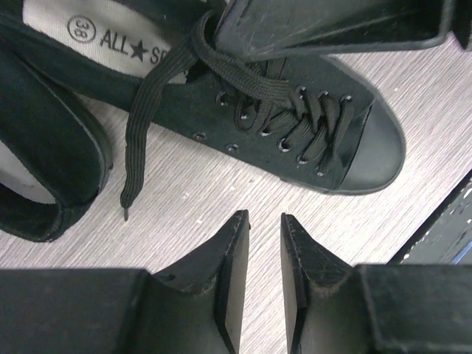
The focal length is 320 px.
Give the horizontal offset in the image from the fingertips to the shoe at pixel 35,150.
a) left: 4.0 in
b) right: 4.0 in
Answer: a)
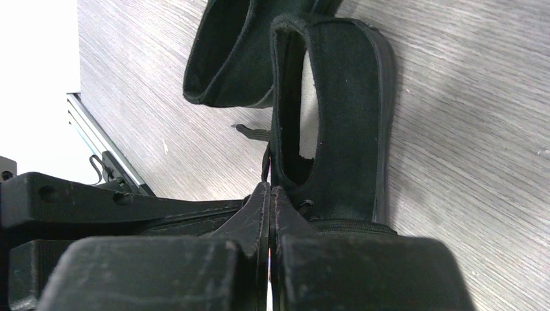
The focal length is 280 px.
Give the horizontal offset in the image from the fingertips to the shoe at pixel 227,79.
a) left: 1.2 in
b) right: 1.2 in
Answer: a)
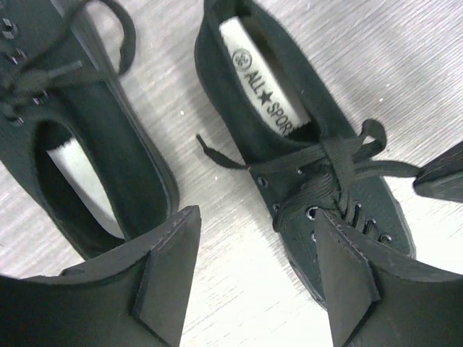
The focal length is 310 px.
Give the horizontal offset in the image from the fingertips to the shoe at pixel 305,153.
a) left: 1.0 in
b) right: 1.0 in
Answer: b)
